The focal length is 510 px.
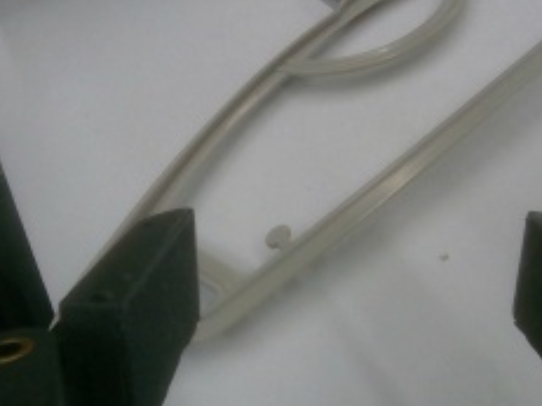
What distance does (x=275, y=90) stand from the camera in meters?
0.249

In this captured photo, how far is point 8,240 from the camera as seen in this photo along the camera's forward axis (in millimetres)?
316

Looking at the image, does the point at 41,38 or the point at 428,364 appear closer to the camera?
the point at 428,364

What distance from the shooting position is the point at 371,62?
23.7 cm

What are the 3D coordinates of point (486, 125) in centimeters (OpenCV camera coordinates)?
(9.5, -3.4, 21.6)

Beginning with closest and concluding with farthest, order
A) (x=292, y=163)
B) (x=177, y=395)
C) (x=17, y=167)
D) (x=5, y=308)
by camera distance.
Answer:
(x=177, y=395) → (x=292, y=163) → (x=17, y=167) → (x=5, y=308)

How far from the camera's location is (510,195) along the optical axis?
0.198 metres

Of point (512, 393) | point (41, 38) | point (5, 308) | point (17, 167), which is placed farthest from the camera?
point (41, 38)

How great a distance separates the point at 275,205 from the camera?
0.712 feet

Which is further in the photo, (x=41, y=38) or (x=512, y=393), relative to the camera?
(x=41, y=38)

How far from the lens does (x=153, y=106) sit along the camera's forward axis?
0.851 ft

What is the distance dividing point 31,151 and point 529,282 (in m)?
0.238

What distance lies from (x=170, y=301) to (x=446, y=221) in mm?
141

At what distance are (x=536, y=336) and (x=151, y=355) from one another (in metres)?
0.068

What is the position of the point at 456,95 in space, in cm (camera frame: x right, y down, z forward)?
(8.5, -4.9, 22.8)

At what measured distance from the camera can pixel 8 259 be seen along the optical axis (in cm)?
30.3

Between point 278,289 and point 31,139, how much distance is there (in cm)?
15.3

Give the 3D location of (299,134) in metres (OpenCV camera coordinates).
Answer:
(0.013, -0.031, 0.233)

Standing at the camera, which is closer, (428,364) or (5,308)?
(428,364)

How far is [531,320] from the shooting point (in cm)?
9.2

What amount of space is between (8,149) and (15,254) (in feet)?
0.237

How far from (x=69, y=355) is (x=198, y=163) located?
6.52 inches

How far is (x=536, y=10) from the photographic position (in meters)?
0.244
